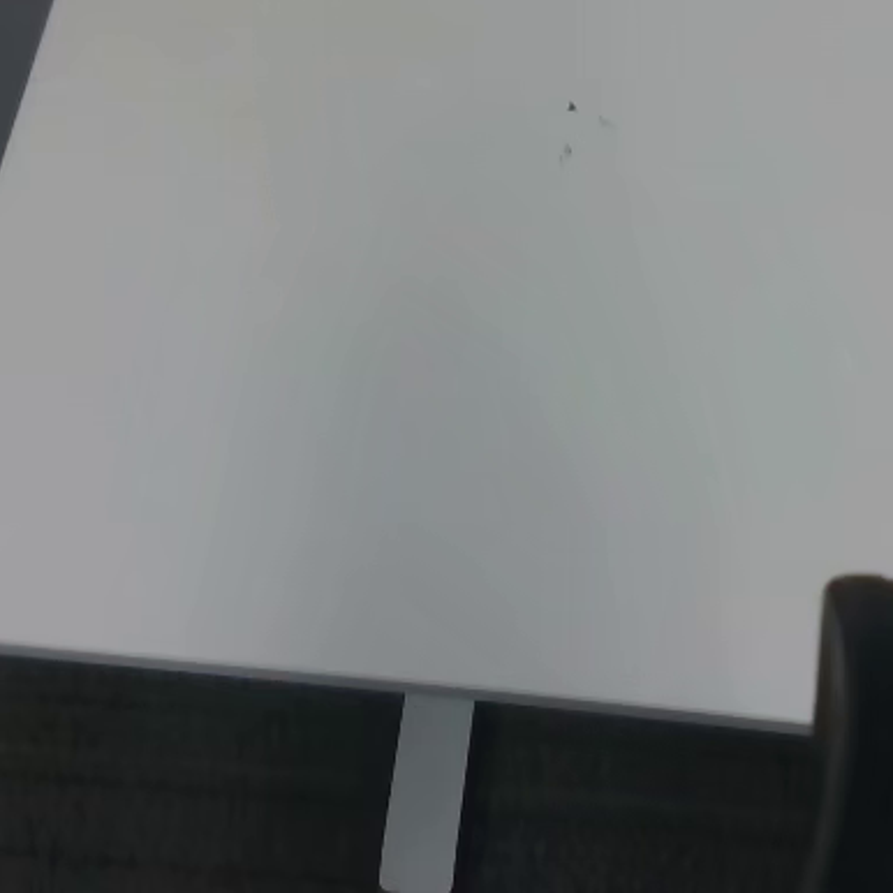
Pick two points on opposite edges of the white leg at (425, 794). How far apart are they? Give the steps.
Real size ≈ 6.0 cm
Edge pixels: (391, 790), (460, 799)
Size in pixels = √((460 - 391)² + (799 - 790)²) = 70 px
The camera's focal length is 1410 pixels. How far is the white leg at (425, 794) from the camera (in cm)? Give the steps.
Depth = focal length · real size / size in pixels = 1410 · 6.0 / 70 = 120.9 cm
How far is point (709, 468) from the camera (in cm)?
49.9
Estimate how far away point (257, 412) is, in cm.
51.1
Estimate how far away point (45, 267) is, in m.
0.538
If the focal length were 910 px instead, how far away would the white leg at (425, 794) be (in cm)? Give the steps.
Depth = focal length · real size / size in pixels = 910 · 6.0 / 70 = 78.0 cm
